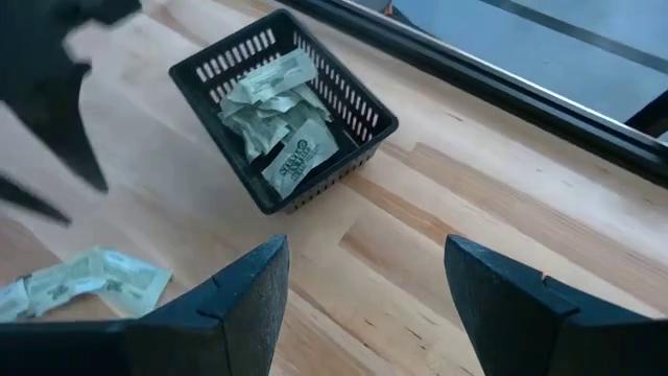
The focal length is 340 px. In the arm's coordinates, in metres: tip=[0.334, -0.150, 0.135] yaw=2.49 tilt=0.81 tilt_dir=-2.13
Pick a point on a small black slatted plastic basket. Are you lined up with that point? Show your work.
Small black slatted plastic basket: pixel (284, 110)
Where the gripper would land if lowered vertically: (375, 303)
Gap right in the picture ≈ -0.067 m
Gap up in the picture ≈ 0.146 m
Picture right, in the arm's axes = (cos(yaw), sin(yaw)) = (cos(2.49), sin(2.49)) = (-0.795, 0.606)
Picture up, in the arm's axes = (-sin(yaw), cos(yaw)) = (-0.606, -0.795)
Move = gap right × picture right + gap up × picture up = -0.067 × (-0.795, 0.606) + 0.146 × (-0.606, -0.795) = (-0.035, -0.157) m
Target = tip + move = (0.334, -0.150) + (-0.035, -0.157) = (0.299, -0.307) m
Distance to move = √((-0.035)² + (-0.157)²) = 0.161 m
Lined up (within 0.02 m)? 0.161 ≥ 0.02, so no
